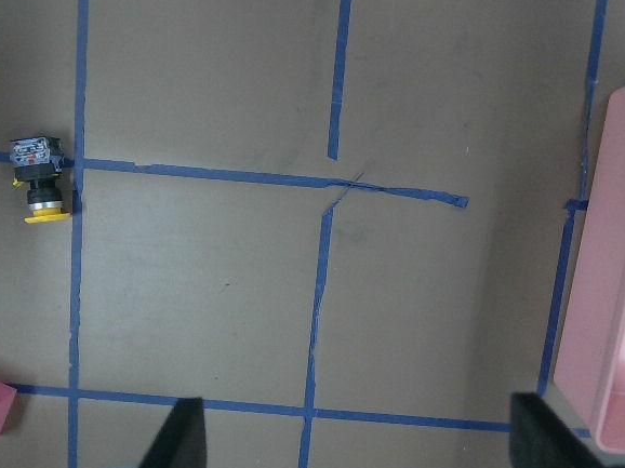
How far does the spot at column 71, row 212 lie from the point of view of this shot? 49.4 cm
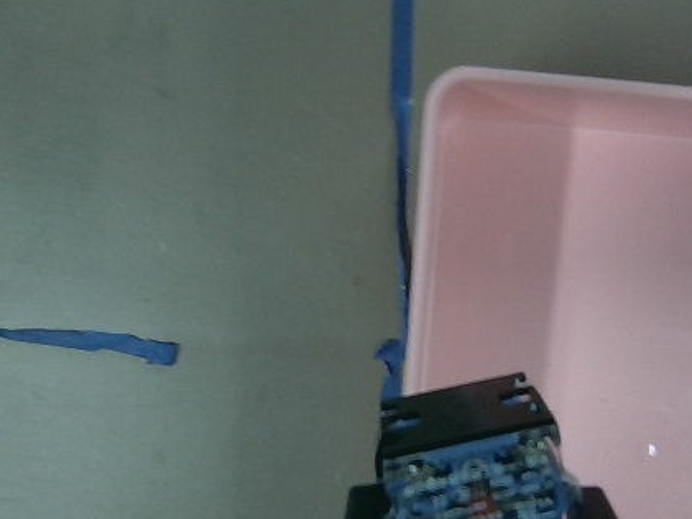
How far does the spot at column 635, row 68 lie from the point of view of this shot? 34.0 cm
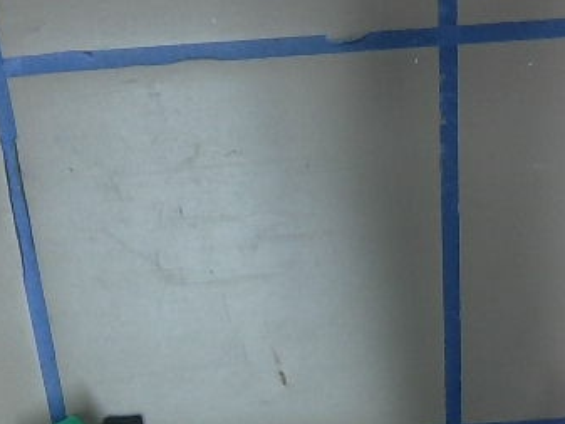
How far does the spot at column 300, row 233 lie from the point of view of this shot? 44.3 cm
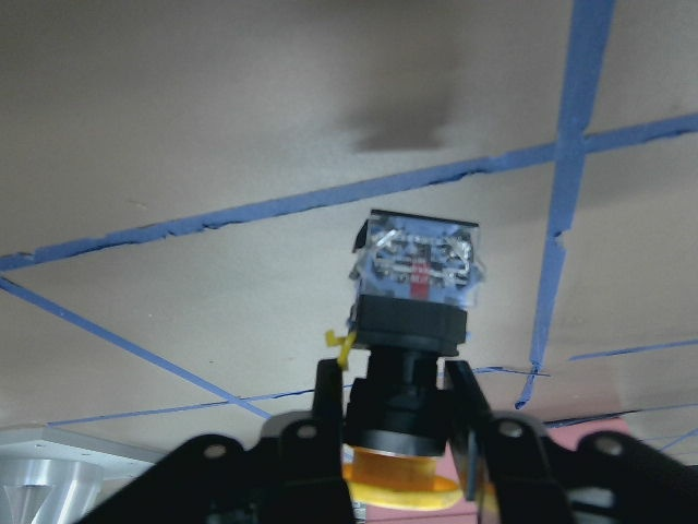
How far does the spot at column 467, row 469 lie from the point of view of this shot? 11.9 cm
